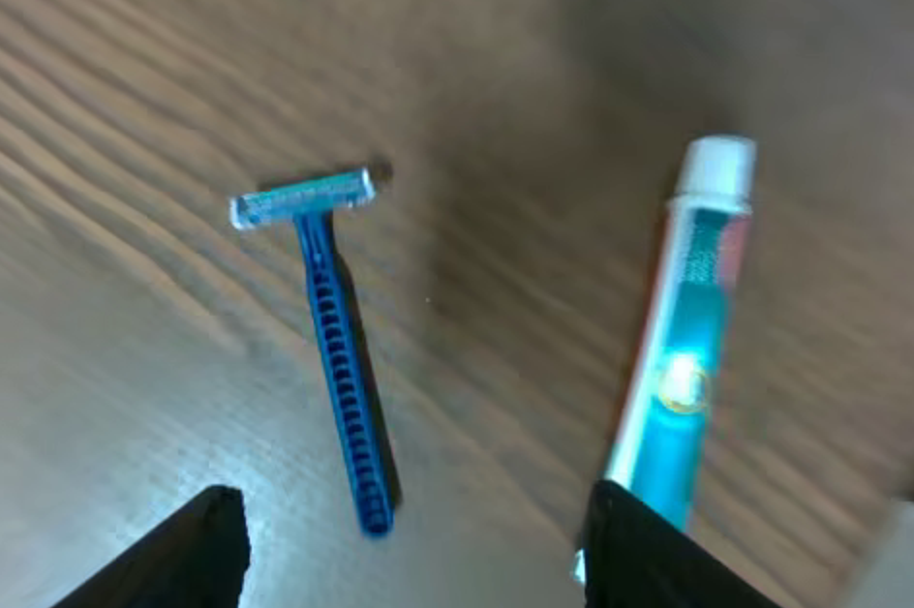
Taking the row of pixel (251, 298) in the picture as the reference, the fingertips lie below it.
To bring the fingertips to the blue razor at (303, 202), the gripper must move 30 millimeters to the left, 11 millimeters up and 120 millimeters forward.
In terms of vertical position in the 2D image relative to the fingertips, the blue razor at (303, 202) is further up.
